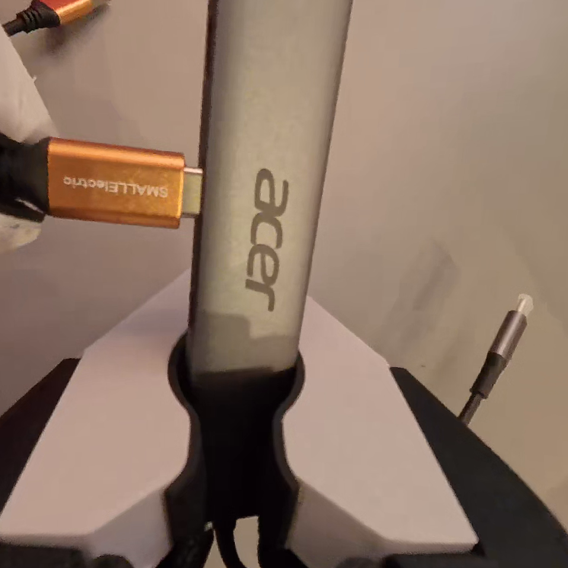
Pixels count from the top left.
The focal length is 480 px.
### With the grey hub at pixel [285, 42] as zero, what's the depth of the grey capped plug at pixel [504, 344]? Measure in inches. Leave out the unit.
5.0

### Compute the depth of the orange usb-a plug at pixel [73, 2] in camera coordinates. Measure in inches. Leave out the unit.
7.5

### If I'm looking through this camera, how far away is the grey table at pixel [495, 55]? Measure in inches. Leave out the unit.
10.6

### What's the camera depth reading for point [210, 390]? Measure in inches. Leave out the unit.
3.4

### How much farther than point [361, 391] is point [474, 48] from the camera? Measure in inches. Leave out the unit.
6.9

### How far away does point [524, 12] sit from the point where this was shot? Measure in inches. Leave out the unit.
11.0

